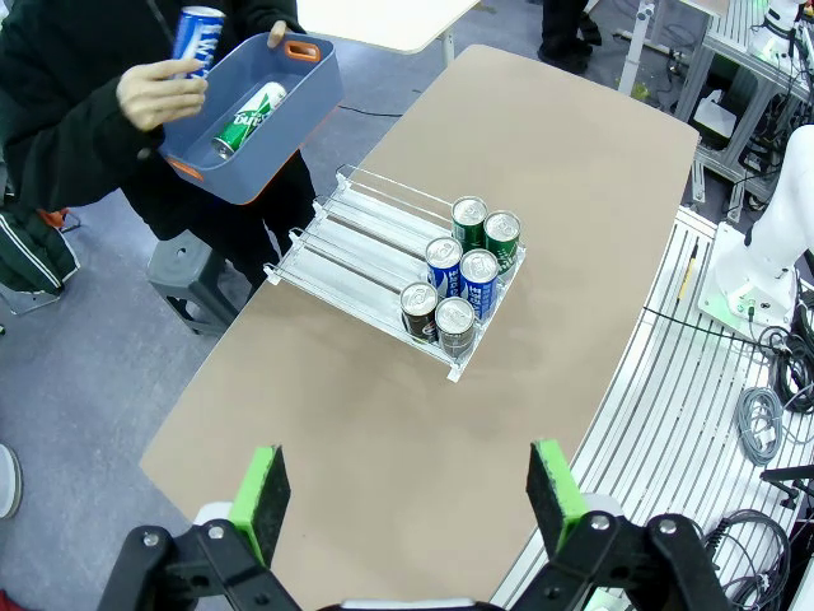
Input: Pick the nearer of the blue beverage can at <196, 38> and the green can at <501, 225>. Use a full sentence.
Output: Between the blue beverage can at <196, 38> and the green can at <501, 225>, the lens is nearest to the blue beverage can.
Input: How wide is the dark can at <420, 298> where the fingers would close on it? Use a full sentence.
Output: The true width of the dark can at <420, 298> is 4.2 cm.
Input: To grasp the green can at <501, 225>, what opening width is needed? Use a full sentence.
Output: A gripper closing on the green can at <501, 225> needs an opening of about 4.5 cm.
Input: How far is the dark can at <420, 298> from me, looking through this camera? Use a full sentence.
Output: In camera coordinates, the dark can at <420, 298> has a depth of 61.0 cm.
